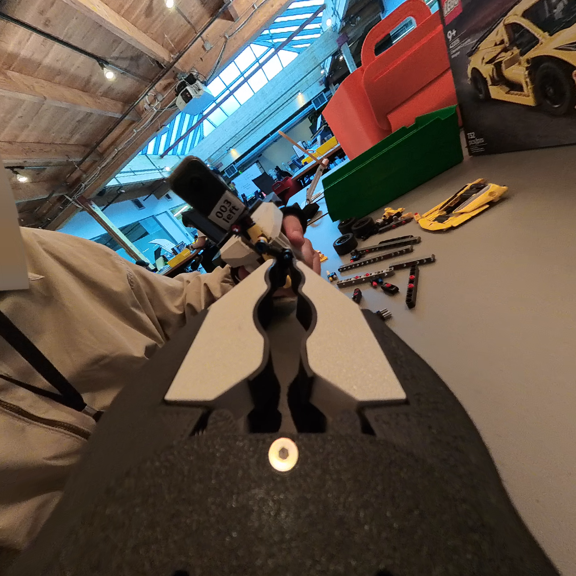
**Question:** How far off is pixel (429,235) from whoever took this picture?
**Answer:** Around 34.7 centimetres.

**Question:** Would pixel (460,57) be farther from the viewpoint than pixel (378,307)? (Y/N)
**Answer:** Y

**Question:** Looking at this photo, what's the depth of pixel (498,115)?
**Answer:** Around 38.7 centimetres.

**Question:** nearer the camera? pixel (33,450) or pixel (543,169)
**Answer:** Pixel (33,450) is the nearer one.

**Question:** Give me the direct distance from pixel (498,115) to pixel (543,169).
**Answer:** Somewhere around 14.0 centimetres.

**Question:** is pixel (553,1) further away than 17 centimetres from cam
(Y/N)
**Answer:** Y

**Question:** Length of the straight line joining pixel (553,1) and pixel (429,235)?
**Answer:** The distance is about 26.9 centimetres.

